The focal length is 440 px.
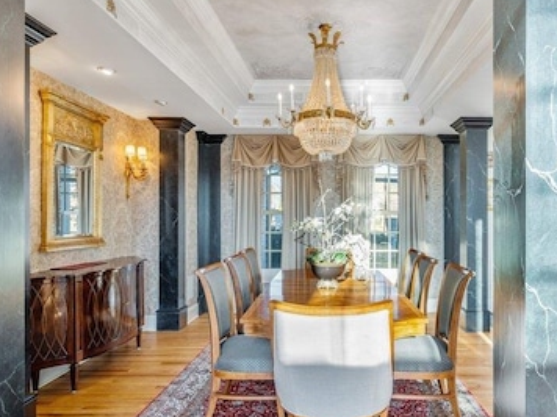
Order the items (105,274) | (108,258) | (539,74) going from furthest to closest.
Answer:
(108,258) → (105,274) → (539,74)

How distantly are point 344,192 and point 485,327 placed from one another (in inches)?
98.6

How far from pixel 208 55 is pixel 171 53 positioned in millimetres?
587

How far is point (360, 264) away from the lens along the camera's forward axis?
3.82m

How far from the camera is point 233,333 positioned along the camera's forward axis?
3.09 meters

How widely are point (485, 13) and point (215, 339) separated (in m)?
2.78

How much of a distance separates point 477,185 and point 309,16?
282cm

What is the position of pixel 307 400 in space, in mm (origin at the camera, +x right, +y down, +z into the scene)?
(137, 875, 1961)

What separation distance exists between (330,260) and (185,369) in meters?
1.60

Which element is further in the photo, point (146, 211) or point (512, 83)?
point (146, 211)

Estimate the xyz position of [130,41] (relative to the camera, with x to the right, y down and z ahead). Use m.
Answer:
(-0.95, -1.09, 2.96)

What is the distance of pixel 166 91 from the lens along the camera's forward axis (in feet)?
13.4

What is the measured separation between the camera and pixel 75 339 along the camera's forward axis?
3.36 metres

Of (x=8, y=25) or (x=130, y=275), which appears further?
(x=130, y=275)

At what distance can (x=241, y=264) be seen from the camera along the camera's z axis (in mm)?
3651

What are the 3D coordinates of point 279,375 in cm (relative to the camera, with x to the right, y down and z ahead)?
(1, 79, 204)

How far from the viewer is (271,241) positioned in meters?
6.47

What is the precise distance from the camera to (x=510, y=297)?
1406 mm

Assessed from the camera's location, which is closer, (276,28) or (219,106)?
(276,28)

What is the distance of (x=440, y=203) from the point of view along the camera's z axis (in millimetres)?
6069

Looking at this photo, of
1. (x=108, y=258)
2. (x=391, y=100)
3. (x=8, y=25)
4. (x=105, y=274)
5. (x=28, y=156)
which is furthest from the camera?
(x=391, y=100)

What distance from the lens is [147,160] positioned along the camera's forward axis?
529cm

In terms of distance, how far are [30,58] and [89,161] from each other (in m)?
1.27
